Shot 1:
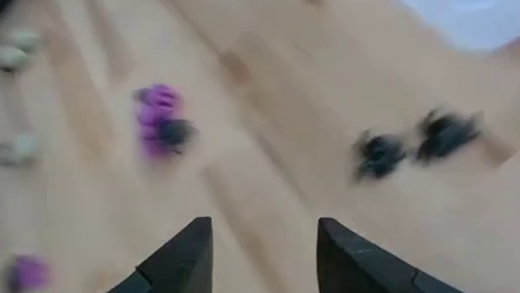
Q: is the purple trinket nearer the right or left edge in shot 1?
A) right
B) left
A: B
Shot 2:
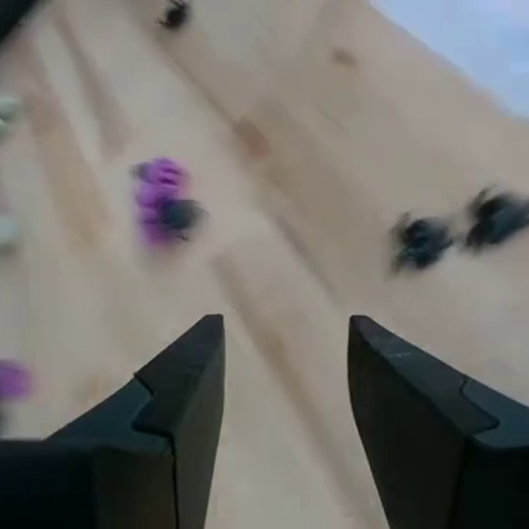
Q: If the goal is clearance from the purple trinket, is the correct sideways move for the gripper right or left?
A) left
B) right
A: B
